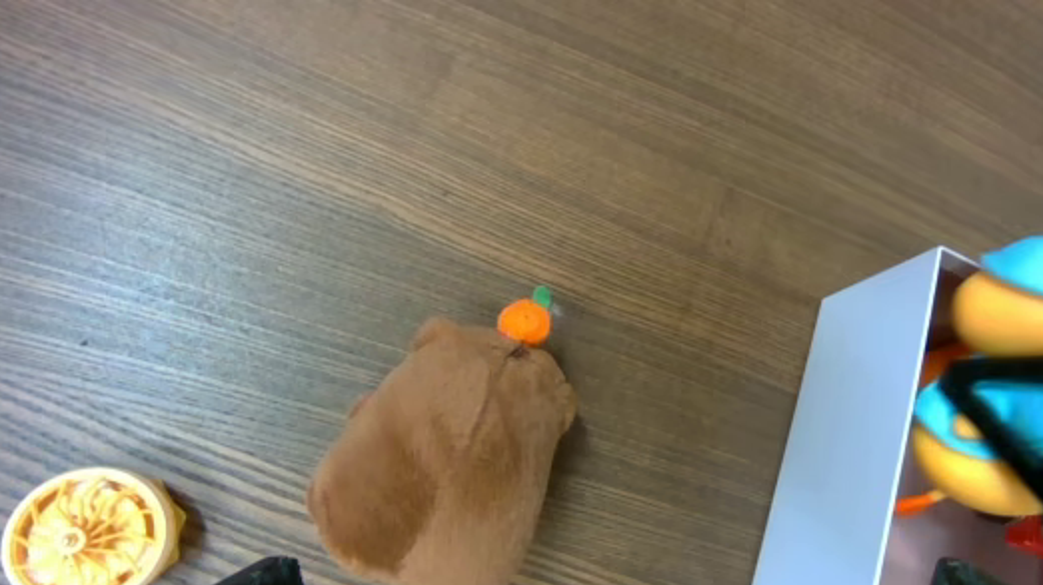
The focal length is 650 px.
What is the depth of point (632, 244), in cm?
34.8
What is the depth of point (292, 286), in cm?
29.2
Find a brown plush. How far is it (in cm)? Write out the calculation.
Location: (428, 486)
Edge pixels: (385, 583), (507, 340)
Size in pixels = sqrt((507 - 385)^2 + (583 - 340)^2) = 272 px
True size: about 10.0 cm
Distance from the camera = focal length * true size / size in pixels = 650 * 10.0 / 272 = 23.9 cm
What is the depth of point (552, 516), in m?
0.308
